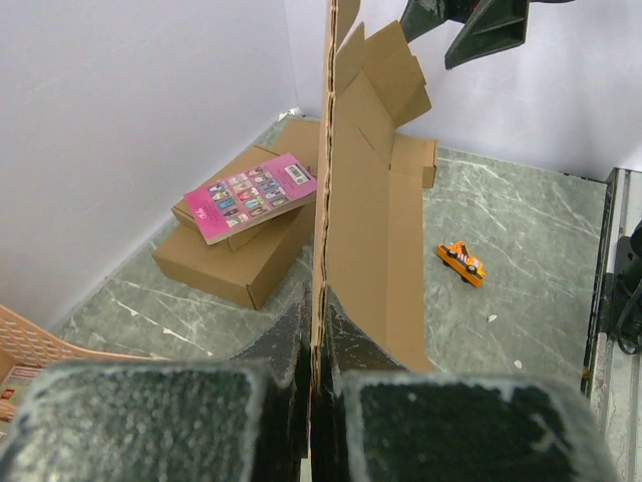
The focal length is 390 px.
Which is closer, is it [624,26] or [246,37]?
[624,26]

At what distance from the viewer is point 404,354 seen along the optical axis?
49.6 centimetres

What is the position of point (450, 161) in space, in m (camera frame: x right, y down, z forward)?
(0.268, -0.169, 0.803)

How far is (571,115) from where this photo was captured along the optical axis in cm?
71.3

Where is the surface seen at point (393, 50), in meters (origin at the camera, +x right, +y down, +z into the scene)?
(0.087, -0.228, 0.461)

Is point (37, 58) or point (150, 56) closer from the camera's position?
point (37, 58)

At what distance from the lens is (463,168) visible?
78.4cm

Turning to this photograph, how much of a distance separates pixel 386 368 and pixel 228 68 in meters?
0.818

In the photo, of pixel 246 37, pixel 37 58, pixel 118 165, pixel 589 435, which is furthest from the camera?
pixel 246 37

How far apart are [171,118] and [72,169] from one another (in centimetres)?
19.5

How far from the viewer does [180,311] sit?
61.3cm

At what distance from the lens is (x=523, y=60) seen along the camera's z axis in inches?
27.13

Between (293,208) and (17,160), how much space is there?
376 mm

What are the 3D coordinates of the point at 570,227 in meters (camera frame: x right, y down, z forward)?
(0.423, -0.027, 0.657)

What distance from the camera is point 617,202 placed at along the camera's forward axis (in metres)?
0.682

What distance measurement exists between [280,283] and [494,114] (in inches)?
21.37

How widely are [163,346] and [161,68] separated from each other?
0.452m

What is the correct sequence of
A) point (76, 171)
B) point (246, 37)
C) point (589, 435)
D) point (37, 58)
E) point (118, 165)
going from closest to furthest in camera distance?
point (589, 435) → point (37, 58) → point (76, 171) → point (118, 165) → point (246, 37)

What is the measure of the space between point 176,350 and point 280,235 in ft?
0.752

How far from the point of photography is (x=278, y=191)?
24.68 inches

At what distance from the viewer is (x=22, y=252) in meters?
0.561

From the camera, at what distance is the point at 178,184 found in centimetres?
77.5
